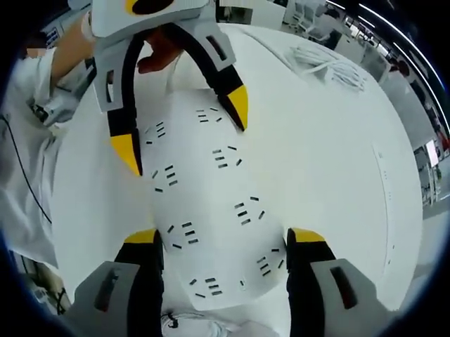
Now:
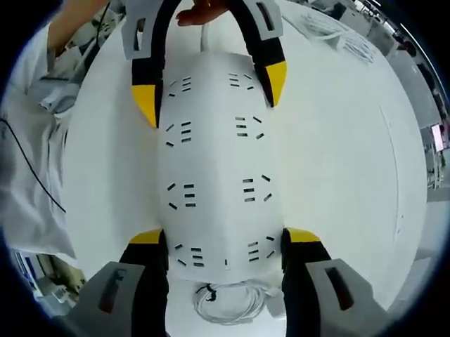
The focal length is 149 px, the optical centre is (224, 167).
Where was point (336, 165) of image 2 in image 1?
[309, 211]
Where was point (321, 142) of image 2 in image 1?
[293, 188]
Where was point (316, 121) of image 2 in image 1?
[289, 166]
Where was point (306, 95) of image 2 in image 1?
[281, 138]
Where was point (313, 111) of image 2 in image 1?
[287, 156]
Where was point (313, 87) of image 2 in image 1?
[291, 128]
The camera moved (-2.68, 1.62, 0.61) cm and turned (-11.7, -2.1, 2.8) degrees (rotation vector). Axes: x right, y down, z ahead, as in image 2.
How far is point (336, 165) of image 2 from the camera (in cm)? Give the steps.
In image 1: (309, 211)
Lens distortion: too large to triangulate
Depth ≈ 12.8 cm
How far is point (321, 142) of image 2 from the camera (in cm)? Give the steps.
In image 1: (293, 188)
Lens distortion: too large to triangulate
Depth ≈ 13.1 cm
